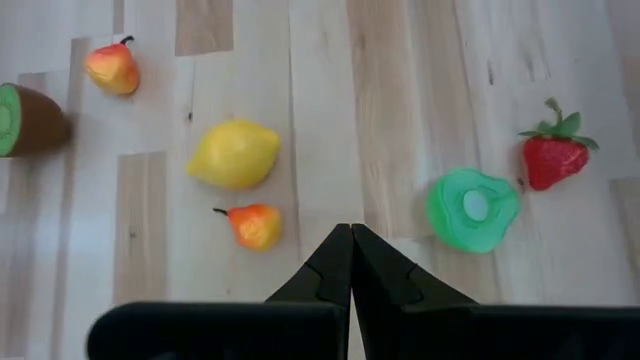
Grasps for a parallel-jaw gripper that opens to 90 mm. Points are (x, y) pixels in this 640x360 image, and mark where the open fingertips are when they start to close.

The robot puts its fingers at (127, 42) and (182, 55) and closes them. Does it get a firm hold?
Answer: No

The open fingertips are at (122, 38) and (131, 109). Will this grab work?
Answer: Yes

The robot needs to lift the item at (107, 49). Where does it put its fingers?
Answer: [[106, 106], [139, 41]]

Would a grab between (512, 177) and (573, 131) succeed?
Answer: Yes

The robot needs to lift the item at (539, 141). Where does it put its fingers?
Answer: [[517, 110], [566, 198]]

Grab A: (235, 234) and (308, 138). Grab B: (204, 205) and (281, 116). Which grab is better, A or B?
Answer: B

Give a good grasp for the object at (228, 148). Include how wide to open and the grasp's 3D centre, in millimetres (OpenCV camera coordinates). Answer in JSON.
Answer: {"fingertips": [[195, 209], [284, 110]], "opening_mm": 90, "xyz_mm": [-54, -14, 219]}

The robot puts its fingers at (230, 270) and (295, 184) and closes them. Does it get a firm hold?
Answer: Yes

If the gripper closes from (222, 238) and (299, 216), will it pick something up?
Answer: Yes

